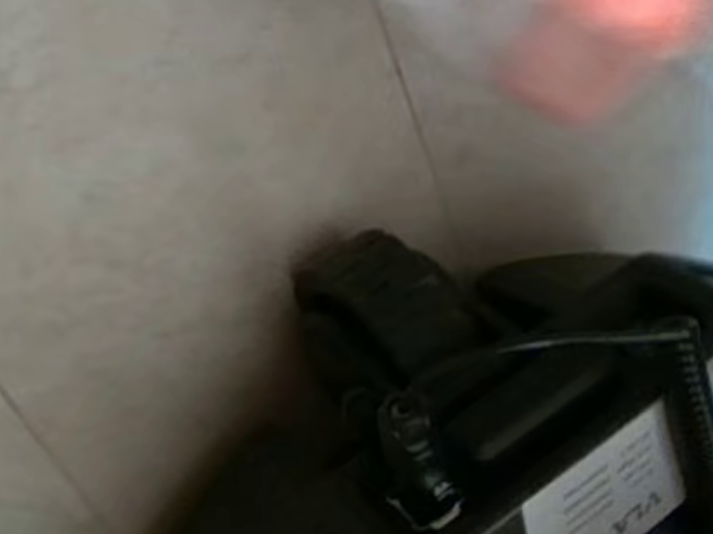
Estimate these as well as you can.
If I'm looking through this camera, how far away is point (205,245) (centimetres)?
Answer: Roughly 67.1 cm
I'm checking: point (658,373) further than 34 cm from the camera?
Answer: Yes
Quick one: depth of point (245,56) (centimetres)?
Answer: Roughly 62.9 cm
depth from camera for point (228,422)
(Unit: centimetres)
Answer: Roughly 74.3 cm
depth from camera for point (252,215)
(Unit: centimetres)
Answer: Roughly 68.0 cm
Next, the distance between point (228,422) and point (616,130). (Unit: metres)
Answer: Roughly 0.356 m
